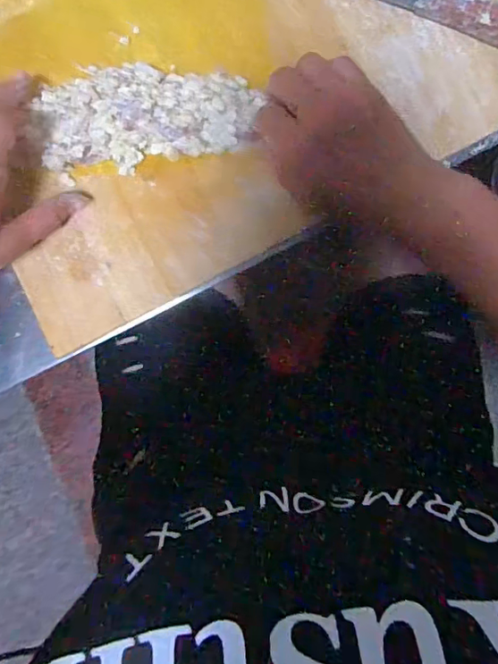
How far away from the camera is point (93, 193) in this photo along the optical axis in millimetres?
353

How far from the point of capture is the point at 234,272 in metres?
0.36

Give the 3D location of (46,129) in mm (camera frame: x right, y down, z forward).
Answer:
(-143, -149, 330)

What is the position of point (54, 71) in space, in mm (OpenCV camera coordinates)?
(-148, -204, 345)

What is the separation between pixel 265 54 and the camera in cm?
34.7

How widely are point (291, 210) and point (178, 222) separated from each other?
0.08 meters

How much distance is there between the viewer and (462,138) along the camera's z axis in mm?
359

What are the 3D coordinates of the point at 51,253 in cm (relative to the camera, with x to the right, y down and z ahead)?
(-14.2, -6.4, 35.3)

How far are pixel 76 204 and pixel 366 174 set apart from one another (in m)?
0.21

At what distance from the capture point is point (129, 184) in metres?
0.35

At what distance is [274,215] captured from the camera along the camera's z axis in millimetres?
349

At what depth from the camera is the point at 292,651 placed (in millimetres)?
215

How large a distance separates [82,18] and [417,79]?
0.26m

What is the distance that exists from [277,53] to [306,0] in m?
0.05

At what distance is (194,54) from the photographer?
1.147 ft

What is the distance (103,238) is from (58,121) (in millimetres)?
89

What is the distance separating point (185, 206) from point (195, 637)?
253mm

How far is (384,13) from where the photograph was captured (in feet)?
1.15
